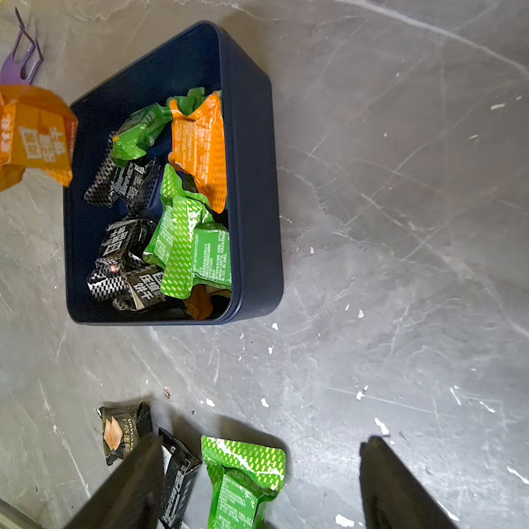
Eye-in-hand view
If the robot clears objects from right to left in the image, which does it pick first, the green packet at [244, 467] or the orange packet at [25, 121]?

the green packet

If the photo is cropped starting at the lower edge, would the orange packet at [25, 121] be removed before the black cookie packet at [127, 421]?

no

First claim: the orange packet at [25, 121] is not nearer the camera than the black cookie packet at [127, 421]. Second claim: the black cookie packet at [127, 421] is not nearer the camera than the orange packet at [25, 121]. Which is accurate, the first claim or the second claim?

the second claim

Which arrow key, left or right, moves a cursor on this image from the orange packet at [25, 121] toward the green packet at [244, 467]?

right

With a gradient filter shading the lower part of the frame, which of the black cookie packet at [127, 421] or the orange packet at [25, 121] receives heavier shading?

the black cookie packet

